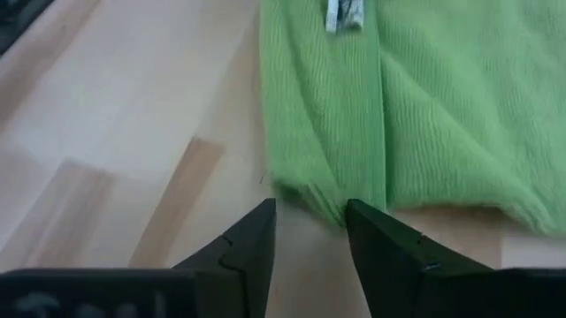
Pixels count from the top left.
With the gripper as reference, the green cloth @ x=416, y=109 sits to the right.
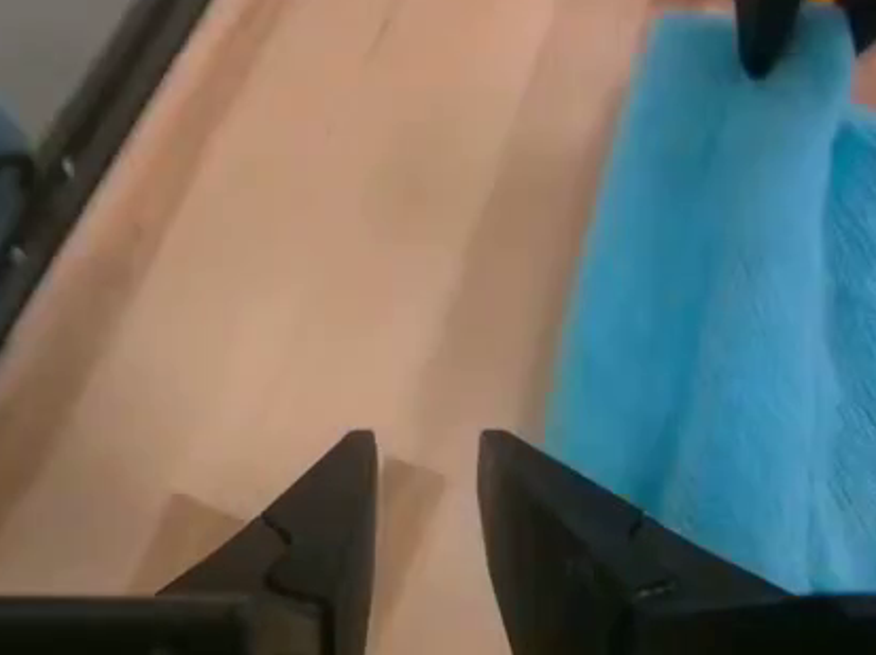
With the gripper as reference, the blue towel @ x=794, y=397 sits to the right.
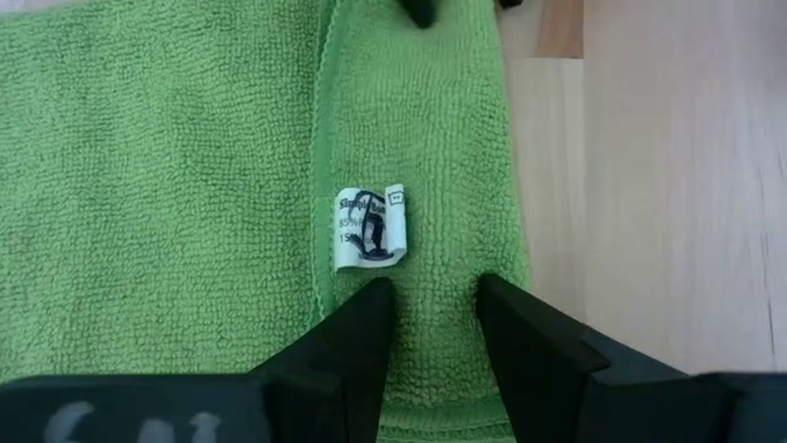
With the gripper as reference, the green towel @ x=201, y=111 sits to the left.
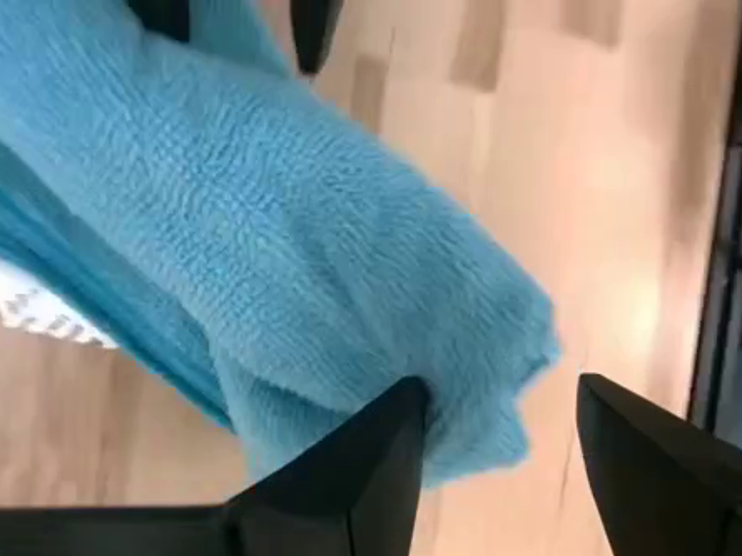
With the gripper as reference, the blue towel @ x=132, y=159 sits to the left.
